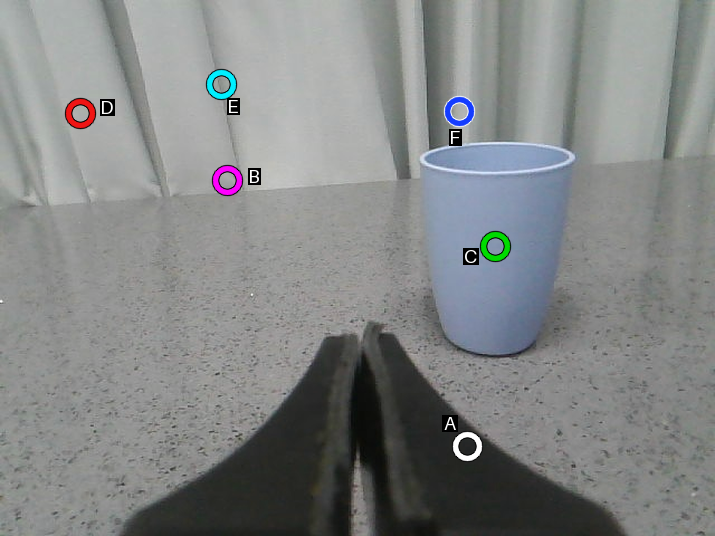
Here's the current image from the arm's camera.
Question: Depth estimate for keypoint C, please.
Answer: Roughly 10.5 inches.

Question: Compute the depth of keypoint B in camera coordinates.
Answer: Roughly 26.5 inches from the viewpoint.

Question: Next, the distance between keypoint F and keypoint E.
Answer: Straight line: 11.5 inches.

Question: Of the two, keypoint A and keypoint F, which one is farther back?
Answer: It would be keypoint F.

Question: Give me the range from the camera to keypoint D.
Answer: 24.6 inches or so.

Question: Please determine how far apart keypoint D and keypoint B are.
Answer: Just about 6.9 inches.

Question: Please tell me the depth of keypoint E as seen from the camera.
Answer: Its depth is about 25.6 inches.

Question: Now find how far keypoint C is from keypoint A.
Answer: approx 7.9 inches

